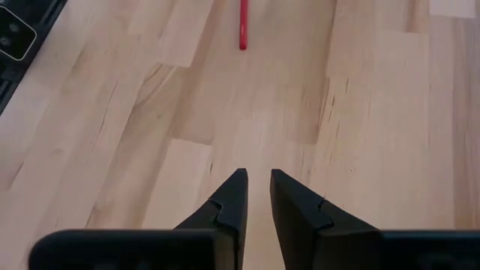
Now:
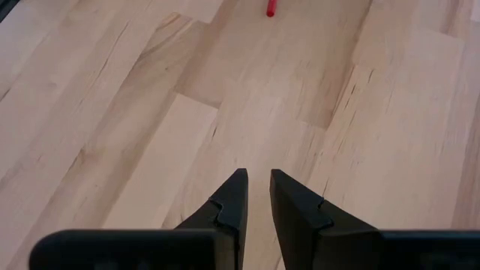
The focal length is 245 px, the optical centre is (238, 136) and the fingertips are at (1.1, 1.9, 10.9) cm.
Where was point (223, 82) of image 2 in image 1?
[211, 119]
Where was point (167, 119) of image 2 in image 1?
[166, 164]
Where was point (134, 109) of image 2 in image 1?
[135, 160]
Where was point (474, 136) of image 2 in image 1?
[457, 125]
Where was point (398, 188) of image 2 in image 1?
[394, 190]
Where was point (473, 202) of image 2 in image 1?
[472, 200]
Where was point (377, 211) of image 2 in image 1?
[378, 216]
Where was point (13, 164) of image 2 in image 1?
[33, 233]
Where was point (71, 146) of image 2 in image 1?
[84, 205]
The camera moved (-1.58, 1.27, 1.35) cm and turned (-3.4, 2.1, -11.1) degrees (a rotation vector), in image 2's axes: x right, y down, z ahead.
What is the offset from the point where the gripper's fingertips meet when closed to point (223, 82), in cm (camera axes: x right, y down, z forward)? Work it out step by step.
Match in image 1: (211, 119)
Lens distortion: small
Without the rotation = (211, 119) rotated by (3.4, -2.1, 11.1) degrees = (207, 98)
Parallax in x = 207 − 223 = -16 px
Pixels from centre = 207 − 238 = -31 px
Depth = (focal length × move right − pixels from centre × move ahead) / parallax = (245 × (-1.58) − (-31) × 1.35) / (-16) = (-387.1 − (-41.85)) / (-16) = -345.25 / (-16) = 21.6 cm
Right of the camera = (x − centre x) × depth / focal length = (223 − 238) × 21.6 / 245 = -1.3 cm
Down from the camera = (y − centre y) × depth / focal length = (82 − 136) × 21.6 / 245 = -4.8 cm
From the fingertips = (right, down, depth) − fingertips = (-1.3, -4.8, 21.6) − (1.1, 1.9, 10.9) = (-2.4, -6.7, 10.7) cm
If I closed now, would that point be between the fingertips? no
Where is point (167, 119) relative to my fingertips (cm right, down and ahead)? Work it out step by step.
Match in image 1: (166, 164)
Lens distortion: small, but the point shifts too little to triangulate reliably
Estimated depth ≈ 20.8 cm
Right of the camera = (x − centre x) × depth / focal length = (167 − 238) × 20.8 / 245 = -6.0 cm
Down from the camera = (y − centre y) × depth / focal length = (119 − 136) × 20.8 / 245 = -1.4 cm
From the fingertips = (right, down, depth) − fingertips = (-6.0, -1.4, 20.8) − (1.1, 1.9, 10.9) = (-7.1, -3.3, 9.9) cm
If I closed now, would that point be between the fingertips? no
